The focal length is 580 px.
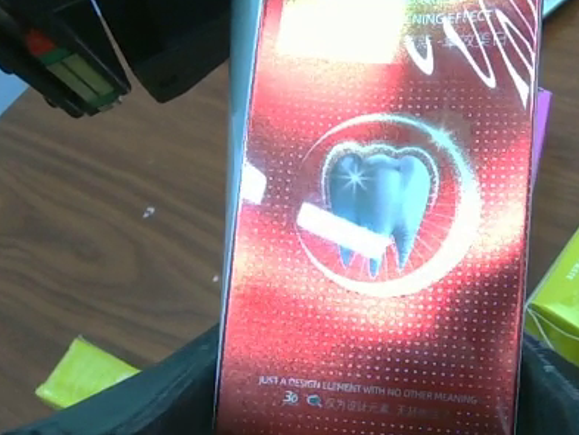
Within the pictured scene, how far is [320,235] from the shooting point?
11.3 cm

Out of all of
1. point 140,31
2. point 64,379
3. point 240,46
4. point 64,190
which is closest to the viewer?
point 240,46

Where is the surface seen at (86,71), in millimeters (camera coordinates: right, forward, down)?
(-47, 146, -34)

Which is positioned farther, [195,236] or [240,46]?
[195,236]

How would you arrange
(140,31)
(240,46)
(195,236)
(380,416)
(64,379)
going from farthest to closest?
(195,236)
(64,379)
(140,31)
(240,46)
(380,416)

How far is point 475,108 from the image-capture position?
0.11 m

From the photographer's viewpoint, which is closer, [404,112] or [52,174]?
[404,112]

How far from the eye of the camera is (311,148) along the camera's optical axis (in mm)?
116

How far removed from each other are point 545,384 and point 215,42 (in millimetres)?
114

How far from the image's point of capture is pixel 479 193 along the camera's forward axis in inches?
4.23

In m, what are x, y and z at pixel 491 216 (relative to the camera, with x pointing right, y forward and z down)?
(0.038, 0.106, 0.000)

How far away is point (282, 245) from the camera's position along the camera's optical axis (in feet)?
0.37

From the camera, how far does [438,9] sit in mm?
115

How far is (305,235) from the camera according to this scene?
113mm

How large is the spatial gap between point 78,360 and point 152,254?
98 millimetres

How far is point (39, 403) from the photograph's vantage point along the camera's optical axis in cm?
37.8

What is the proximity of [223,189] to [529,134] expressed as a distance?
1.103ft

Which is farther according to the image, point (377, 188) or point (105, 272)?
point (105, 272)

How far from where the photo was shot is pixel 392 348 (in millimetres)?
105

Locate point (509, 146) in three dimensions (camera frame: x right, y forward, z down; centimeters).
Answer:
(4.2, 10.8, -1.4)

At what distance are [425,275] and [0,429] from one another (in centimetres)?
35.9

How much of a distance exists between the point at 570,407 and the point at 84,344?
1.028 ft

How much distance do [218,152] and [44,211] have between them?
144 millimetres
